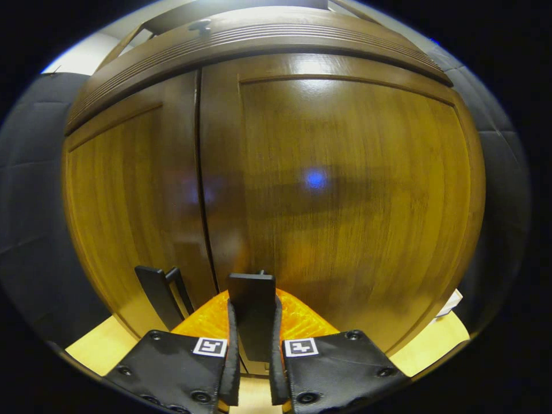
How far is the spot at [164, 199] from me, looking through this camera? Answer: 0.133 metres.
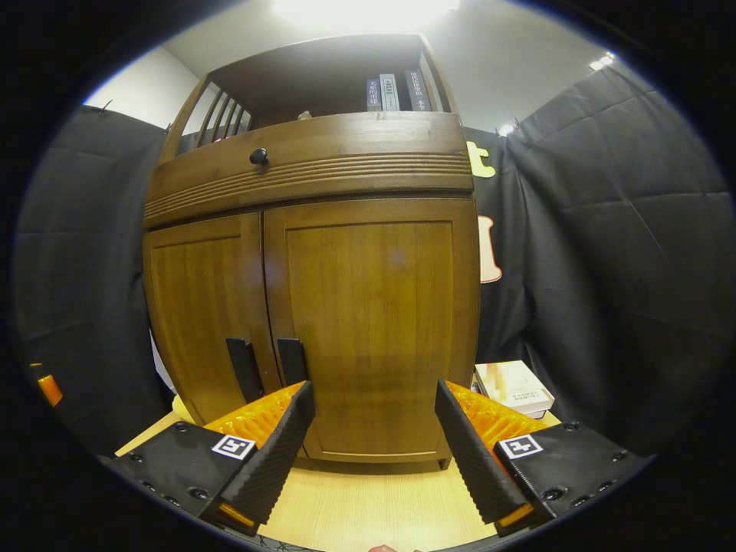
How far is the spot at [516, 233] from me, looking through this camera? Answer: 0.949 metres.
